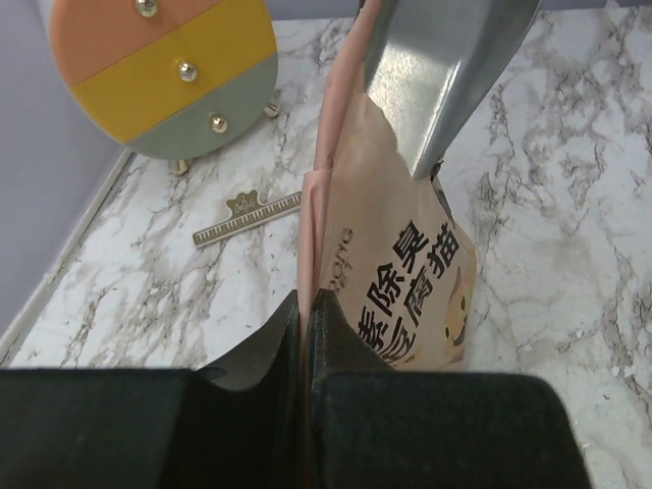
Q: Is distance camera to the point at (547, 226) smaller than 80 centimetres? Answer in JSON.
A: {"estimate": true}
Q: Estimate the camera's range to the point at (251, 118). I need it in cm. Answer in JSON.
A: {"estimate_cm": 53.4}
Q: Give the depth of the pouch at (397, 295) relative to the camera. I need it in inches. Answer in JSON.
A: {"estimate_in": 7.9}
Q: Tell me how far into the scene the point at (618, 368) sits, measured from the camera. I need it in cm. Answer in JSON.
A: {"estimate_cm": 33.2}
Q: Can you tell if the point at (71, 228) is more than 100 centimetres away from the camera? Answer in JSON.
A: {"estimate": false}
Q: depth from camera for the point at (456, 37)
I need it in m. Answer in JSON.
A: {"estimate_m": 0.185}
